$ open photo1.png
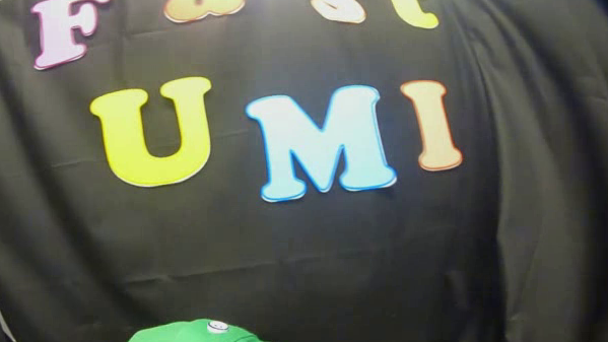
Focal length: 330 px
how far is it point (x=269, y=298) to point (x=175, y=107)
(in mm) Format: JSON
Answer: {"estimate_mm": 642}
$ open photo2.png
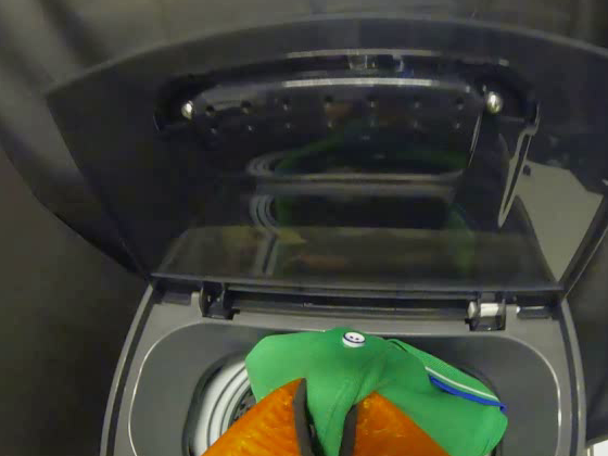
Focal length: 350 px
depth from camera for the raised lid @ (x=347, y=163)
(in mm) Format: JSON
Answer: {"estimate_mm": 194}
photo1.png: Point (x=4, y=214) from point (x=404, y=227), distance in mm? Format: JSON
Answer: {"estimate_mm": 1162}
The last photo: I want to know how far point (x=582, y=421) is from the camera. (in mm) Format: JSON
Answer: {"estimate_mm": 161}
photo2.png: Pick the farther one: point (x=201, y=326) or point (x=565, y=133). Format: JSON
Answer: {"estimate": "point (x=201, y=326)"}
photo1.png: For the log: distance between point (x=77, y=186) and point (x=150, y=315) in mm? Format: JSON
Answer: {"estimate_mm": 473}
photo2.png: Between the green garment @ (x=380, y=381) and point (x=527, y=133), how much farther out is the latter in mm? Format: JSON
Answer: {"estimate_mm": 25}
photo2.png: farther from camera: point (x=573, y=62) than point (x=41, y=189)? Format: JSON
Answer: {"estimate": false}
